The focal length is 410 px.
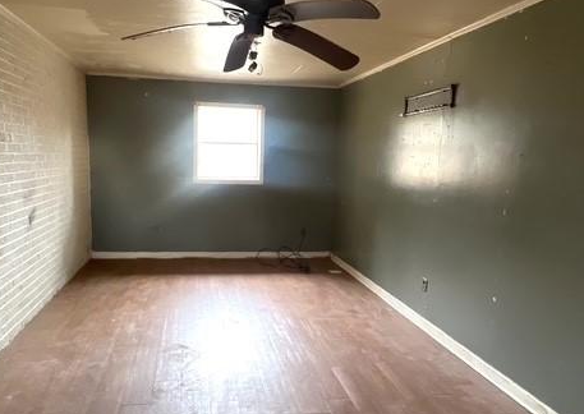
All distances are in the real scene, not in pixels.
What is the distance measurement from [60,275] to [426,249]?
3.33 meters

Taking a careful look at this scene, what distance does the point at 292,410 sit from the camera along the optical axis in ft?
7.15

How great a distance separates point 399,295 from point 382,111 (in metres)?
1.77

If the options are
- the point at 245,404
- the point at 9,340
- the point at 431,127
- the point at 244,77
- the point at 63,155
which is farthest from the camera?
the point at 244,77

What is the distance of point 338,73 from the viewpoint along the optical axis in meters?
4.50

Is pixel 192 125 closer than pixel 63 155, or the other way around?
pixel 63 155

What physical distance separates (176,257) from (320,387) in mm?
3225

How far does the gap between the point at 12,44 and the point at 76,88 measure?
1.65 m

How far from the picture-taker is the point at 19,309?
9.47 ft

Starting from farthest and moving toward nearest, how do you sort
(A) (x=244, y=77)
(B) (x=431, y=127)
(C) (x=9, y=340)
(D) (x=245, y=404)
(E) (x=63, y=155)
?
(A) (x=244, y=77) > (E) (x=63, y=155) > (B) (x=431, y=127) > (C) (x=9, y=340) > (D) (x=245, y=404)

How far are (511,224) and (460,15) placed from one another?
1.32 metres

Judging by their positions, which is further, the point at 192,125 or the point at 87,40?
the point at 192,125

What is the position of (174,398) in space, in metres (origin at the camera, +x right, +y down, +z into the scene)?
(-0.64, 1.04, 2.23)

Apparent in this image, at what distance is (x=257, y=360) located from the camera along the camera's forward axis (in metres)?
2.69

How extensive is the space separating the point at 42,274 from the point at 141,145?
80.4 inches

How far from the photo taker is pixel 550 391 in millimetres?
2223

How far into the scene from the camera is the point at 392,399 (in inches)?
92.5

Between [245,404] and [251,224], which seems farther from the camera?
[251,224]

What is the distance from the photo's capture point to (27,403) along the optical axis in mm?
2097

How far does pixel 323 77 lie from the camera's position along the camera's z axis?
4741 mm

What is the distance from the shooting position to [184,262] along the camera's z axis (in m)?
5.00

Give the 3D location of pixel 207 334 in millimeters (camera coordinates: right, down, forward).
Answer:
(-629, 942, 3045)

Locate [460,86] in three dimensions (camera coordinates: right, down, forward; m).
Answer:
(1.17, -0.84, 2.96)
